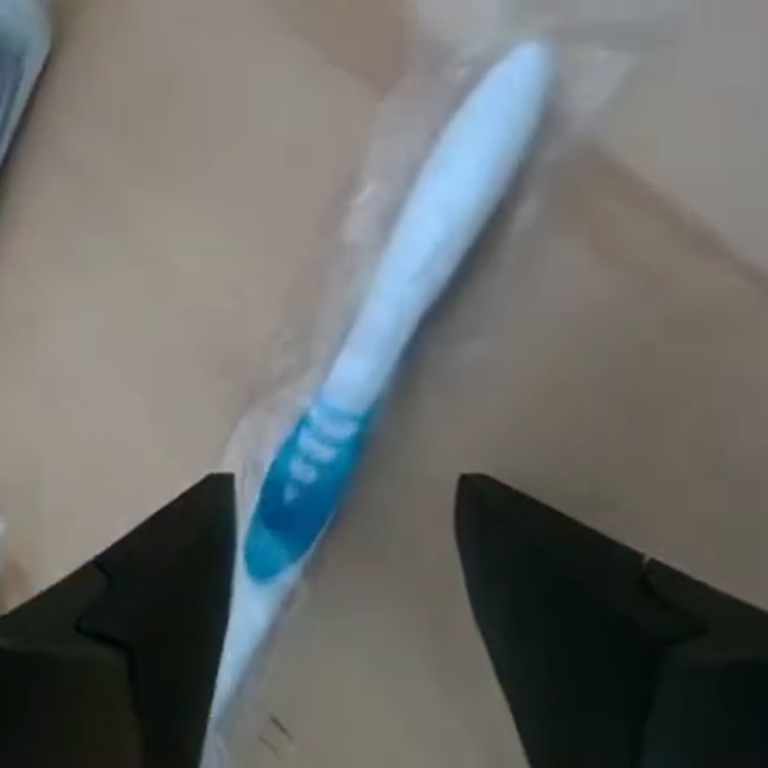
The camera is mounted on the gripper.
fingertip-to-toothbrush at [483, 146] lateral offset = 19 millimeters right
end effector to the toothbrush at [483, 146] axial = 13 millimeters
